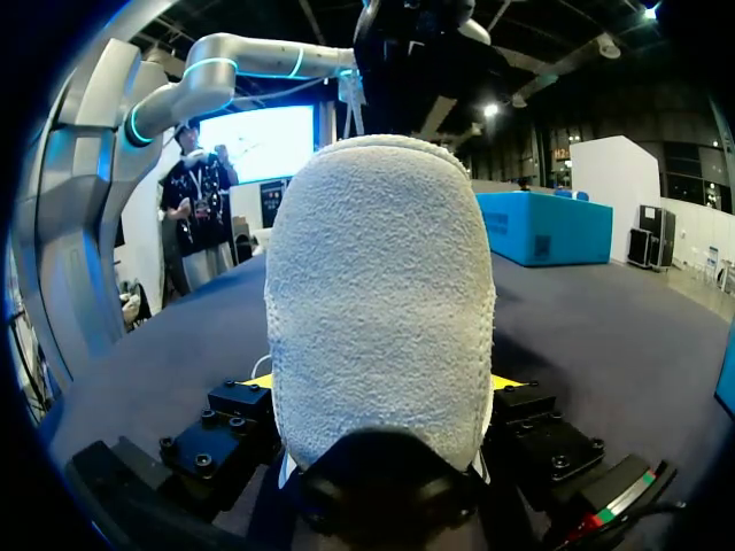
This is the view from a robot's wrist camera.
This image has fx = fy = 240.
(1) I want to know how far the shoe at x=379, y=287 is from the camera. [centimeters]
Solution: 5.5
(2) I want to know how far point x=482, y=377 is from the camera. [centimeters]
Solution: 5.5
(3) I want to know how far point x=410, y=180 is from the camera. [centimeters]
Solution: 5.9
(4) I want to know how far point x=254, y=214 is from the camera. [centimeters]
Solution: 408.8
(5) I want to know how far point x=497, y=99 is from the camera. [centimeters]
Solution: 435.1
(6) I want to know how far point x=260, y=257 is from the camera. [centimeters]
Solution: 62.1
